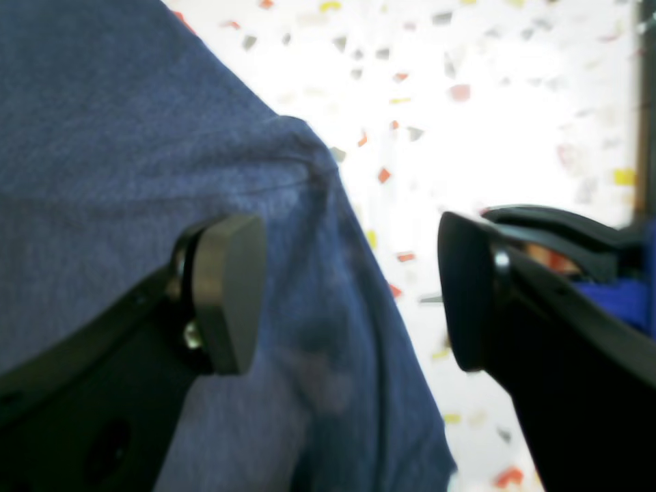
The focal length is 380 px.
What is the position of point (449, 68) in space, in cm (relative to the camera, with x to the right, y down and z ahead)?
(7.1, -10.3, 21.4)

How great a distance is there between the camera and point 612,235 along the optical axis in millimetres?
182

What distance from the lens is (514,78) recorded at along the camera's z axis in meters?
0.213

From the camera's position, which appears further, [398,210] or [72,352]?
[398,210]

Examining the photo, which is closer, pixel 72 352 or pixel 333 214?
pixel 72 352

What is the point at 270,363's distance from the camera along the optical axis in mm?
195

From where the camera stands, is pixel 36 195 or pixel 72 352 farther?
pixel 36 195

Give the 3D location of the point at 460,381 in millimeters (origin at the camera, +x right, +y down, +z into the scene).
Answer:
(69, 71, 192)

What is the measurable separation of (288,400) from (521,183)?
0.172 m

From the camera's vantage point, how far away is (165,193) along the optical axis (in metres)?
0.203

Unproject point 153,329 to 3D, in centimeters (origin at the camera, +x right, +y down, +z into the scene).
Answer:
(-3.4, 1.6, 7.4)

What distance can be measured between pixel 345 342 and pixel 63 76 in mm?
216

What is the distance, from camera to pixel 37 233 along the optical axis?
0.675 feet

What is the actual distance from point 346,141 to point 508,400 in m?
0.163

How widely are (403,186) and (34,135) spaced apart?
20.4cm

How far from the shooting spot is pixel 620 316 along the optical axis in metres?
0.174

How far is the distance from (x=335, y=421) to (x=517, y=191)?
157 millimetres

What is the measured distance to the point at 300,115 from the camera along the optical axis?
211 millimetres

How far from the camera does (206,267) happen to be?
0.267 ft

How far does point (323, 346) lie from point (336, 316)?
0.056 ft

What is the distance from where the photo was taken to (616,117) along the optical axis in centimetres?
20.9
